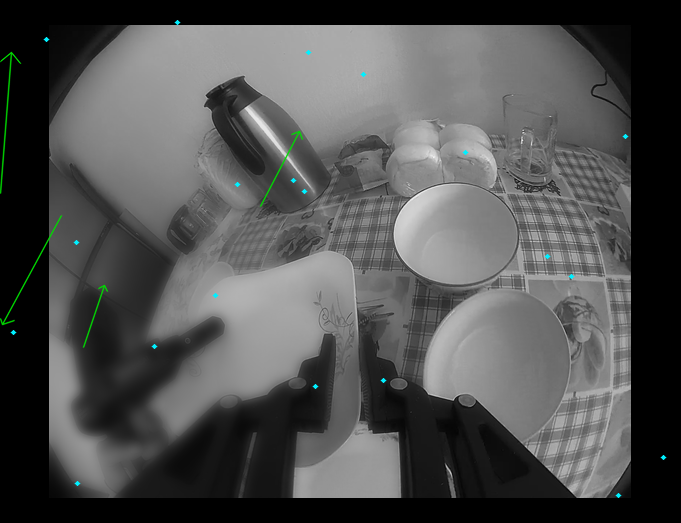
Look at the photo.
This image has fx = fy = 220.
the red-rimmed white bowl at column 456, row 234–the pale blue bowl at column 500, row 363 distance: 143 mm
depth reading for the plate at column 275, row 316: 171 mm
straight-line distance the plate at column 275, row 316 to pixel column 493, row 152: 404 mm
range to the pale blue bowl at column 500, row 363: 135 mm
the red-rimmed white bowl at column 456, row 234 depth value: 218 mm
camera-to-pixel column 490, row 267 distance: 182 mm
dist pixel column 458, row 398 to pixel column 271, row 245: 364 mm
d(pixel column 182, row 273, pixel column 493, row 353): 717 mm
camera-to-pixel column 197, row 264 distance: 500 mm
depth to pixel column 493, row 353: 141 mm
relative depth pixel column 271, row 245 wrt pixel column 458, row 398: 306 mm
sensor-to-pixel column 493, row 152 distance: 266 mm
